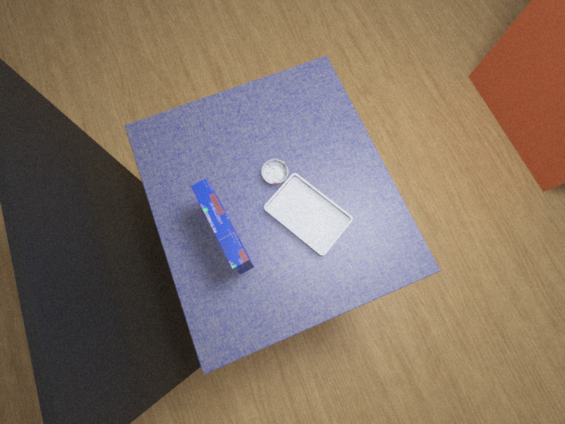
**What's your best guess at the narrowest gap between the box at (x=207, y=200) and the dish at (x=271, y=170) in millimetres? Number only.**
137

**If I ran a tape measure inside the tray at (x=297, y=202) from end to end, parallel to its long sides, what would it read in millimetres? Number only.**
202

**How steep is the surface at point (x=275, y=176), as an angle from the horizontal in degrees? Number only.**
2

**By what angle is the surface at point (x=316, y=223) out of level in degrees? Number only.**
0

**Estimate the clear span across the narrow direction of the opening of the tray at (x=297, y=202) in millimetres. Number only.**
129

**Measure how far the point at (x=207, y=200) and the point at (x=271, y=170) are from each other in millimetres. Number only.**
251

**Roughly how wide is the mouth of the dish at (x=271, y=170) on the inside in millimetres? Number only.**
71

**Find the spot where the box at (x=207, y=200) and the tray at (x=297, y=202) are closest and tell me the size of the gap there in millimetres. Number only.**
97

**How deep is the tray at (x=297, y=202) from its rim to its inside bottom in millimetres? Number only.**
16

